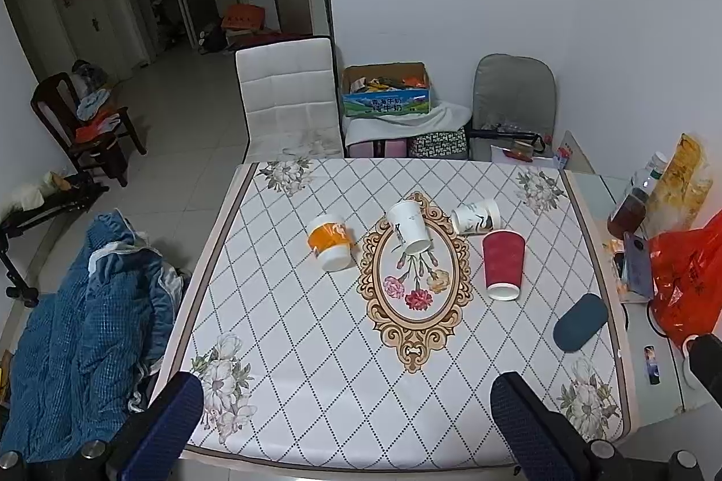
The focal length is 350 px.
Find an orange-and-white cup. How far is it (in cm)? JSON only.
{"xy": [328, 239], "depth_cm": 64.6}
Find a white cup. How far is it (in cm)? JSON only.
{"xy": [404, 216], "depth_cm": 67.5}
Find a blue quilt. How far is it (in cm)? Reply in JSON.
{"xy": [89, 343], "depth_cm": 87.2}
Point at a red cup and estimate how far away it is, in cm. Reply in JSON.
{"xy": [503, 247], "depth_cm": 60.8}
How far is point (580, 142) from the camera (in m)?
1.144
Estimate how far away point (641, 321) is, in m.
0.565
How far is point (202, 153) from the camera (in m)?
2.246
